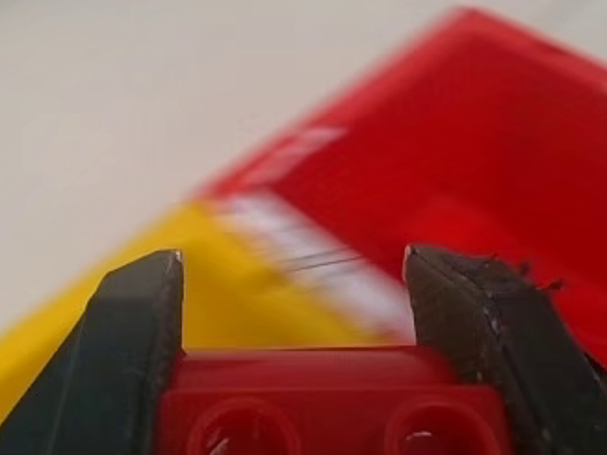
(1) What distance separates the spot at (513,374) from the camera (centimeters)? Digits only.
Solution: 7.2
(2) If I'm looking through this camera, how far away is the spot at (171,333) (centimeters)? Digits only.
Solution: 8.3
(3) Which object has the greater depth, the spot at (375,392) or the spot at (325,272)?
Solution: spot at (325,272)
(4) Which of the spot at (537,71) and the spot at (544,325) is at the greater distance from the camera?
Solution: spot at (537,71)
(5) depth from camera for the spot at (422,415)
I need it in centimeters. Digits only.
Solution: 6.9
(6) How far is the spot at (544,325) to the spot at (422,415) (centimeters)? Digits only.
Solution: 1.7
